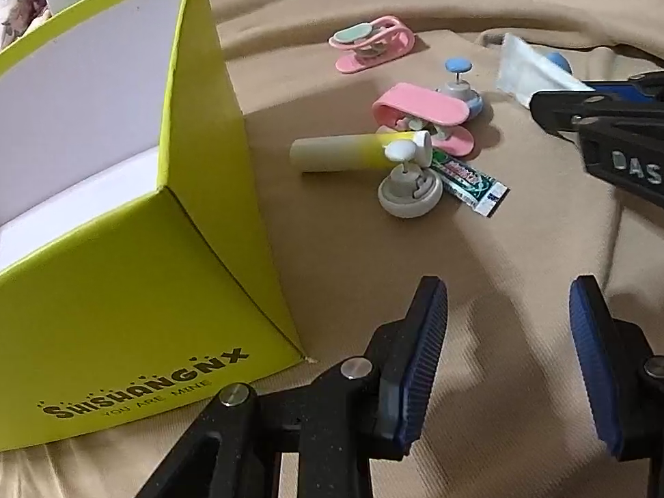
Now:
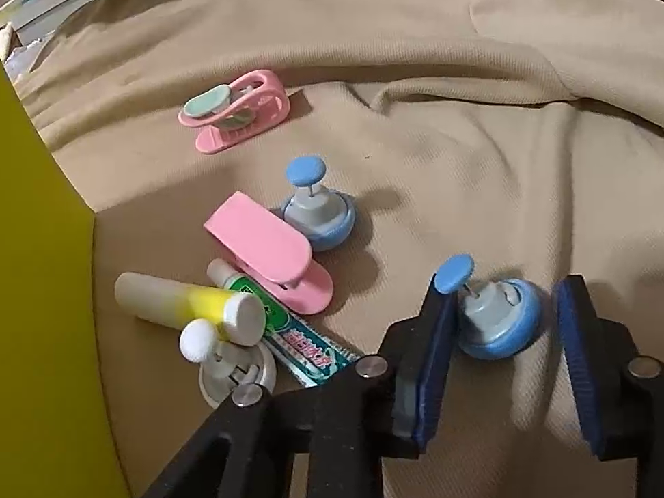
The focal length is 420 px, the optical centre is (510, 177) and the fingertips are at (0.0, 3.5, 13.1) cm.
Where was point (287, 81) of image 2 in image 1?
[405, 27]
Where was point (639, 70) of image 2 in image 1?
[657, 29]
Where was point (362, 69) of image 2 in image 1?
[464, 20]
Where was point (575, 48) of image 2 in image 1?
[610, 14]
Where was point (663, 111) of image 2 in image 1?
out of view
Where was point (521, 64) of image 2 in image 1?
[577, 20]
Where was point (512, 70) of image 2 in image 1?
[571, 24]
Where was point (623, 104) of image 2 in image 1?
[647, 49]
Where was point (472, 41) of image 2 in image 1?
[542, 4]
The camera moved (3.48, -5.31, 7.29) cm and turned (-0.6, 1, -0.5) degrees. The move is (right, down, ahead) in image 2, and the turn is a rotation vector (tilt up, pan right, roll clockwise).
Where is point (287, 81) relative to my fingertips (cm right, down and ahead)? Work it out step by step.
Same point in image 1: (405, 27)
Lens distortion: too large to triangulate
Estimated depth: about 17.1 cm
Right of the camera: about -10.3 cm
Down from the camera: about -4.4 cm
Offset = (right, down, depth) - fingertips = (-10.3, -4.4, 17.1) - (0.0, 3.5, 13.1) = (-10.3, -7.9, 4.0) cm
Between the fingers? no
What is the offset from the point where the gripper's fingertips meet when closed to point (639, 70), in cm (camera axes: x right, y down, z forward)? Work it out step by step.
Same point in image 1: (657, 29)
Lens distortion: too large to triangulate
Estimated depth: about 18.9 cm
Right of the camera: about 6.1 cm
Down from the camera: about -5.1 cm
Offset = (right, down, depth) - fingertips = (6.1, -5.1, 18.9) - (0.0, 3.5, 13.1) = (6.1, -8.6, 5.8) cm
Between the fingers? no
